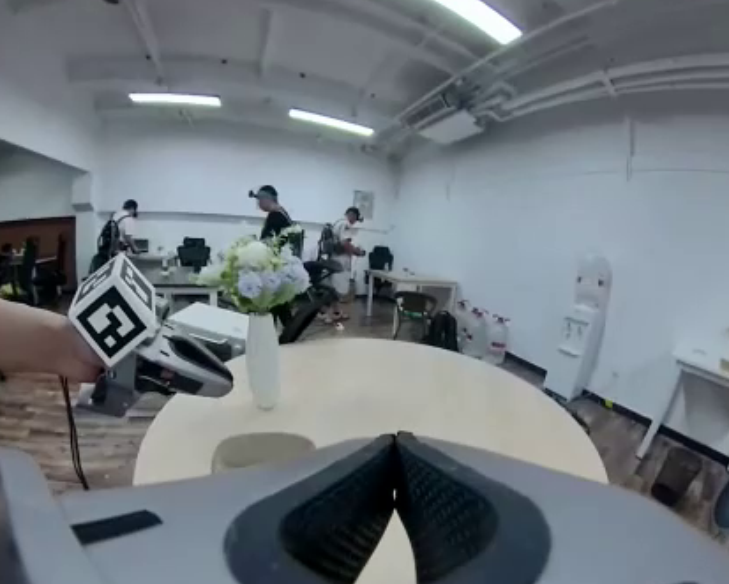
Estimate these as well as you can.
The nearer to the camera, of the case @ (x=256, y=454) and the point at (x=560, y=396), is the case @ (x=256, y=454).
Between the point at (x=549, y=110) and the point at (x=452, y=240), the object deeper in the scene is the point at (x=452, y=240).
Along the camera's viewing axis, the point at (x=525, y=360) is 2.49 metres out.
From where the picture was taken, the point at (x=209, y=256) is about 3.72 metres away.
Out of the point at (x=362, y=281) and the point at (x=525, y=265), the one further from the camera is the point at (x=362, y=281).
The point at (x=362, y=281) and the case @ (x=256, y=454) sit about 4.98 metres from each other.
